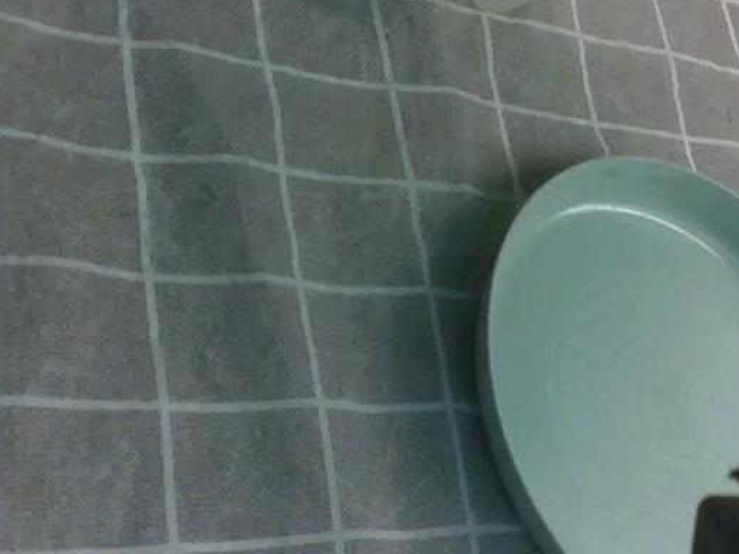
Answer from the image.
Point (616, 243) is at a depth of 48.5 cm.
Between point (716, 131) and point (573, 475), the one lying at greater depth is point (716, 131).
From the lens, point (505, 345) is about 42.1 cm away.
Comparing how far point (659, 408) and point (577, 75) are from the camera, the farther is point (577, 75).
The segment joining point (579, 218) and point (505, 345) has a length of 8.2 cm.
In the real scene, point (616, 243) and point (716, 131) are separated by 12.3 cm, point to point.
